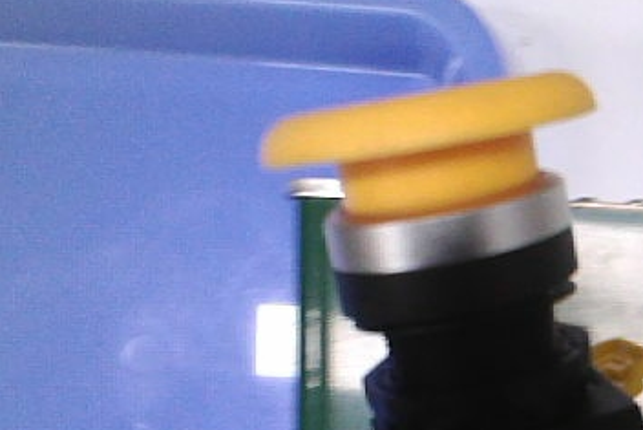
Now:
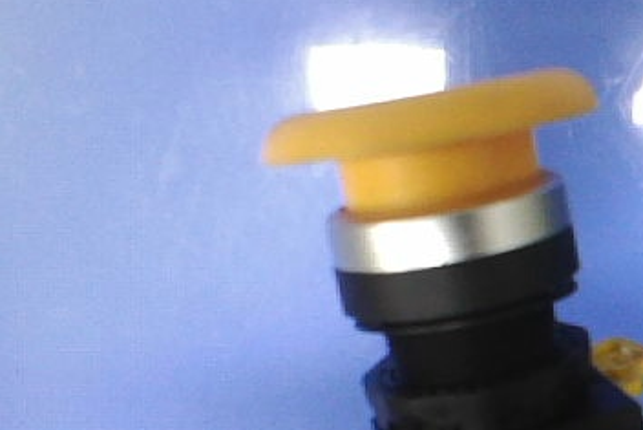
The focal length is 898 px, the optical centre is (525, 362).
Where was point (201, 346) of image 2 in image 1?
[29, 393]
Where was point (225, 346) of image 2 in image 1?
[42, 394]
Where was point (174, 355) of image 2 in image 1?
[14, 397]
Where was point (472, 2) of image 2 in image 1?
[187, 238]
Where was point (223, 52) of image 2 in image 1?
[67, 250]
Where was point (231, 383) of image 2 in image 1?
[41, 415]
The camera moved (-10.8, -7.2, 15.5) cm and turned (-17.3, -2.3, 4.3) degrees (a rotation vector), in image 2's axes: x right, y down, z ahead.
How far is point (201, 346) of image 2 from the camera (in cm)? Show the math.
In image 1: (29, 393)
Lens distortion: small
Corrected for the turn = (29, 393) rotated by (17.3, 2.3, -4.3) degrees = (55, 155)
Parallax in y = 155 - 346 = -191 px
Pixels from centre = 155 - 362 = -207 px
Depth = (focal length * move down - pixels from centre * move ahead) / parallax = (898 * (-7.2) - (-207) * 15.5) / (-191) = (-6465.6 - (-3208.5)) / (-191) = -3257.1 / (-191) = 17.1 cm
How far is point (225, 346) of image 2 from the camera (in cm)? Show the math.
In image 1: (42, 394)
Lens distortion: small
Corrected for the turn = (42, 394) rotated by (17.3, 2.3, -4.3) degrees = (68, 155)
Parallax in y = 155 - 346 = -191 px
Pixels from centre = 155 - 362 = -207 px
Depth = (focal length * move down - pixels from centre * move ahead) / parallax = (898 * (-7.2) - (-207) * 15.5) / (-191) = (-6465.6 - (-3208.5)) / (-191) = -3257.1 / (-191) = 17.1 cm
